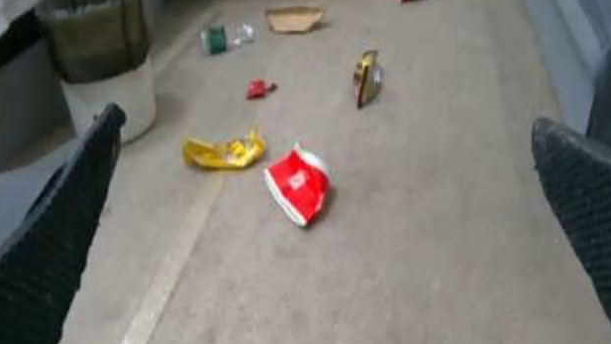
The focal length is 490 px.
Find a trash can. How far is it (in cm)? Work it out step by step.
Position in the image: (98, 39)
Edge pixels: (60, 76), (148, 47)
Size in pixels = √((148 − 60)² + (76 − 47)²) = 93 px
True size ≈ 19.5 cm
Distance = focal length × true size / size in pixels = 490 × 19.5 / 93 = 102.7 cm
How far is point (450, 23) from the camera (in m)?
1.507
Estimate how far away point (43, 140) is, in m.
1.200
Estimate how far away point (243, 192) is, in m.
0.966
